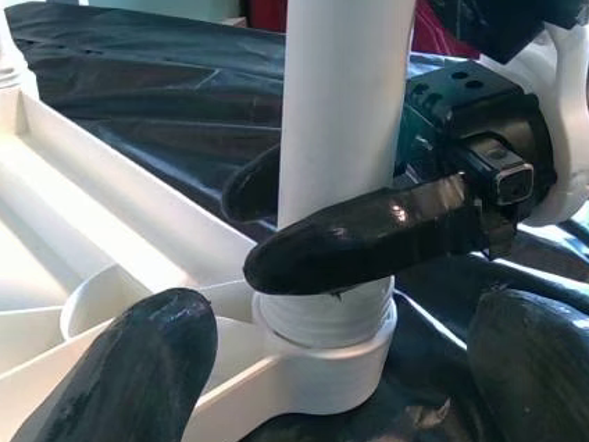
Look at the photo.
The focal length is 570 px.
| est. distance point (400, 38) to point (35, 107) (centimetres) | 27 |
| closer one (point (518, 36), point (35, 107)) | point (518, 36) |
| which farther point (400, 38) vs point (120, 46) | point (120, 46) |
